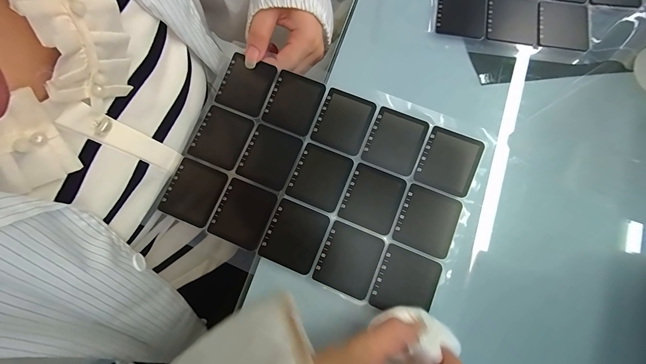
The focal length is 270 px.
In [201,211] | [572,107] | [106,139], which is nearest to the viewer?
[106,139]

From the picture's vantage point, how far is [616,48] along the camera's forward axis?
268 millimetres

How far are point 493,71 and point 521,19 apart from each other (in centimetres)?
6.6

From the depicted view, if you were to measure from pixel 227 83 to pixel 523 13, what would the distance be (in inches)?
12.54

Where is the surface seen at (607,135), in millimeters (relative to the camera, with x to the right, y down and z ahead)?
(331, -53, 318)

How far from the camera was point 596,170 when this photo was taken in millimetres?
344

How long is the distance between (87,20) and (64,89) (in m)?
0.046

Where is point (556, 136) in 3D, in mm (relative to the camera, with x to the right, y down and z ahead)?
(328, -64, 385)

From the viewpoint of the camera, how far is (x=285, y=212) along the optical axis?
253 mm

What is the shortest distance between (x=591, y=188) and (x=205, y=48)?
492 millimetres

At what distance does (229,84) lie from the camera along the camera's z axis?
279mm

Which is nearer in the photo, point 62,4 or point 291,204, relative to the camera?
point 62,4

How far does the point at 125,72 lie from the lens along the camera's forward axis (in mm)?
210

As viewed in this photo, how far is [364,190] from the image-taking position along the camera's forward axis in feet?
0.840

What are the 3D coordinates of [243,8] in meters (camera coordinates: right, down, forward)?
(-0.088, -0.193, 0.305)

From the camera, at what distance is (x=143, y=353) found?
31.0 cm

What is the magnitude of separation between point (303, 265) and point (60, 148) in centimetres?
19.6

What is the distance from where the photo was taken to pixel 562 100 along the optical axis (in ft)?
1.165

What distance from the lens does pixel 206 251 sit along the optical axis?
0.334 m

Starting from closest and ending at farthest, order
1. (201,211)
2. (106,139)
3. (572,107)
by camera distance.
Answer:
(106,139) < (201,211) < (572,107)

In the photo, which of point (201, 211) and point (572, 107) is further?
point (572, 107)

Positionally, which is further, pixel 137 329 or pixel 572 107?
pixel 572 107

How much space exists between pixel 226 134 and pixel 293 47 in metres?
0.108
